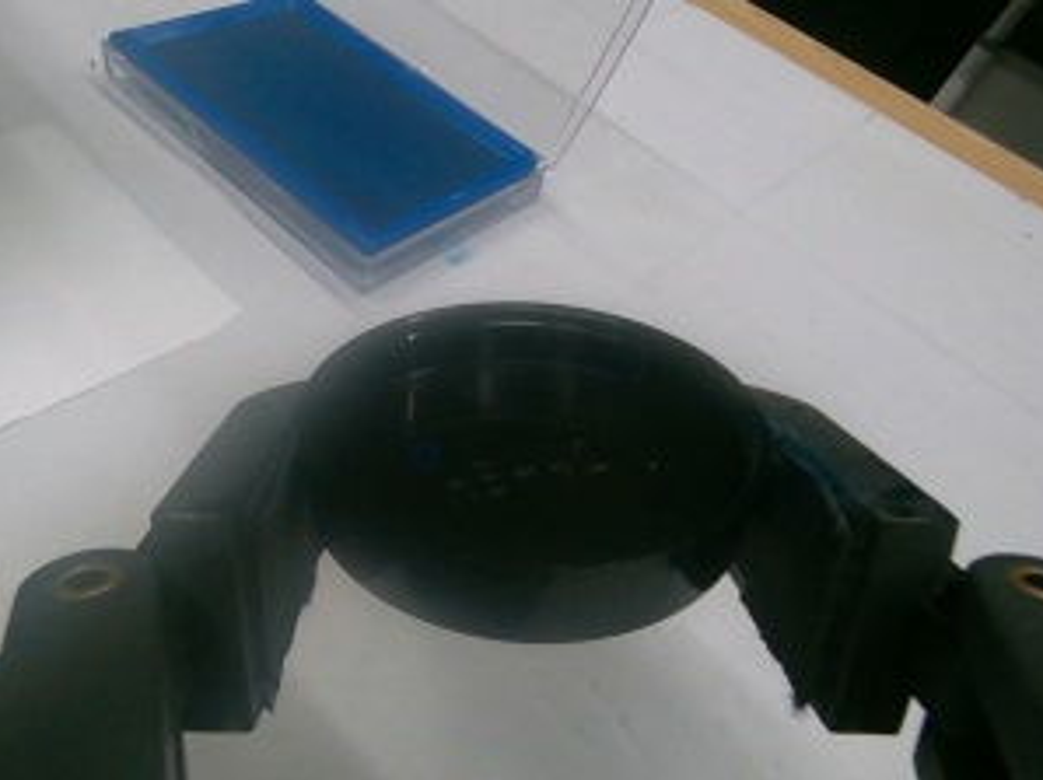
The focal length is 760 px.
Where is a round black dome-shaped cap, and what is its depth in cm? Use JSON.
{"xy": [533, 438], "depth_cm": 11.1}
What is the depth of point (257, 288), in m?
0.224
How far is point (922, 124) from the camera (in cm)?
41.7
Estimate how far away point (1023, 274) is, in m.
0.317
